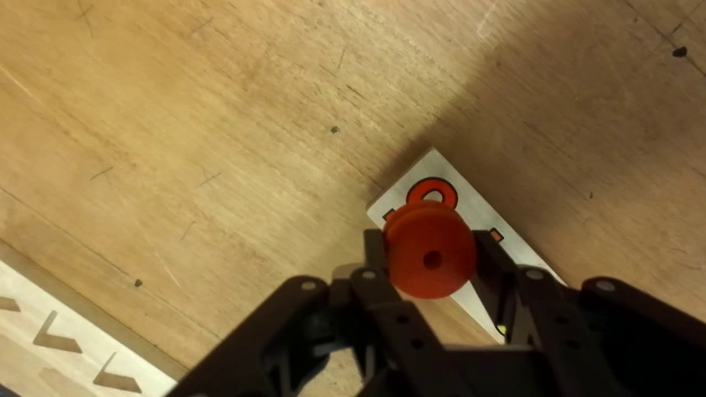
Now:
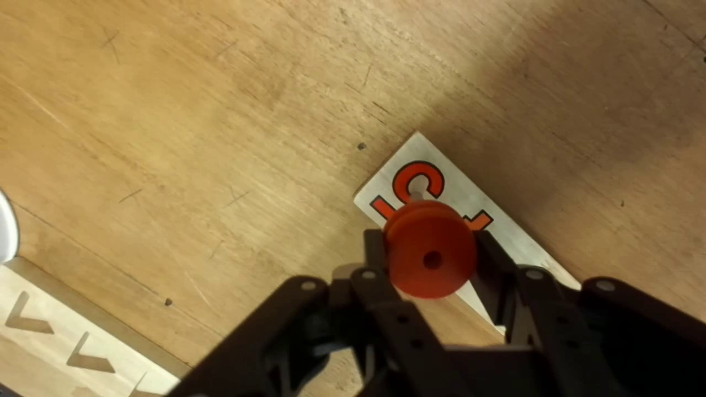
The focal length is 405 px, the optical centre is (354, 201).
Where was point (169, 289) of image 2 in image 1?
[139, 270]
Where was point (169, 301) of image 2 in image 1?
[139, 282]
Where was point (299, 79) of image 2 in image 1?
[273, 60]
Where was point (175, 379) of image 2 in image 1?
[143, 361]
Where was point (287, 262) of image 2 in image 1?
[258, 245]
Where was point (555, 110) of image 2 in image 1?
[526, 99]
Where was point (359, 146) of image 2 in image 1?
[333, 130]
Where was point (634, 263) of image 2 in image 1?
[602, 256]
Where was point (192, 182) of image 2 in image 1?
[165, 161]
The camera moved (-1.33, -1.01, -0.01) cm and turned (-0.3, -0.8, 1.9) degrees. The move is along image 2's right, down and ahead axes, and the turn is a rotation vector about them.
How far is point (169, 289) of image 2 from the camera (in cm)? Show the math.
Match in image 1: (139, 270)
Lens distortion: small
With the camera's turn undone = (139, 270) rotated by (0.3, 0.8, -1.9) degrees = (149, 274)
Parallax in x = 149 - 169 = -20 px
Pixels from centre = 149 - 354 = -205 px
Depth = (focal length * move right - pixels from centre * move ahead) / parallax = (405 * (-1.33) - (-205) * (-0.01)) / (-20) = (-538.65 - 2.05) / (-20) = -540.7 / (-20) = 27.0 cm
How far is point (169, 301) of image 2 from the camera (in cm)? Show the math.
Match in image 1: (139, 282)
Lens distortion: small
With the camera's turn undone = (139, 282) rotated by (0.3, 0.8, -1.9) degrees = (149, 286)
Parallax in x = 149 - 169 = -20 px
Pixels from centre = 149 - 354 = -205 px
Depth = (focal length * move right - pixels from centre * move ahead) / parallax = (405 * (-1.33) - (-205) * (-0.01)) / (-20) = (-538.65 - 2.05) / (-20) = -540.7 / (-20) = 27.0 cm
